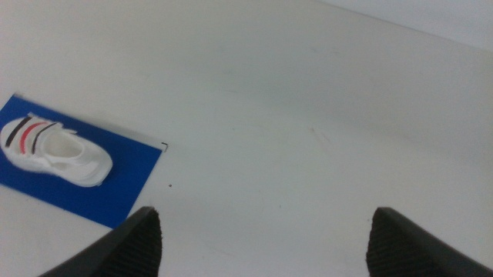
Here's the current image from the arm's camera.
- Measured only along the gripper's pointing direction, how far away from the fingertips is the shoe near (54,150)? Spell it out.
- twenty-four centimetres
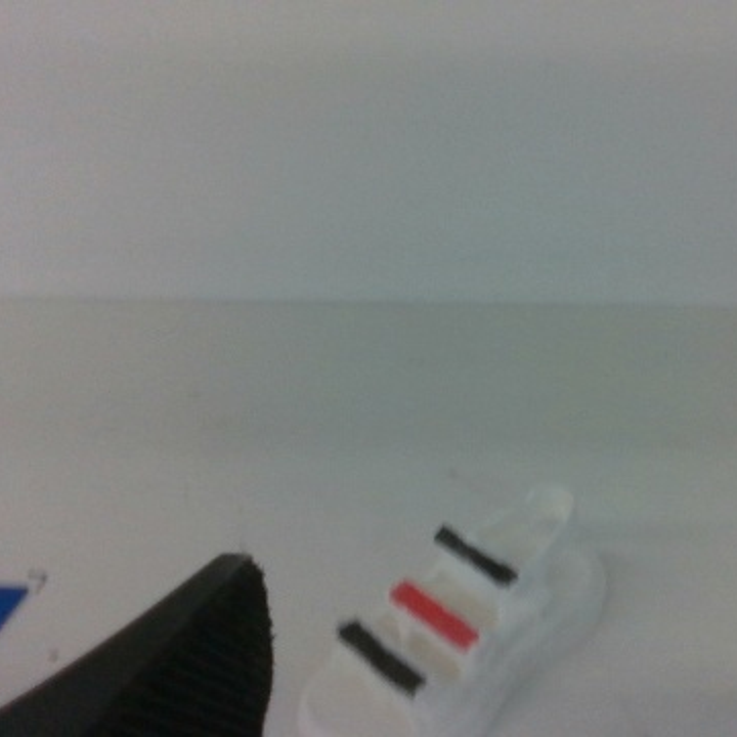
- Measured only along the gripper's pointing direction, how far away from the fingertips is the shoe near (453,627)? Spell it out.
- sixteen centimetres
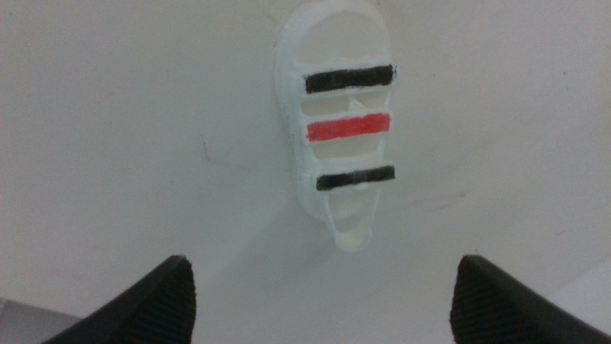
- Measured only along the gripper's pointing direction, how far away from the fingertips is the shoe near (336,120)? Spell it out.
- nine centimetres
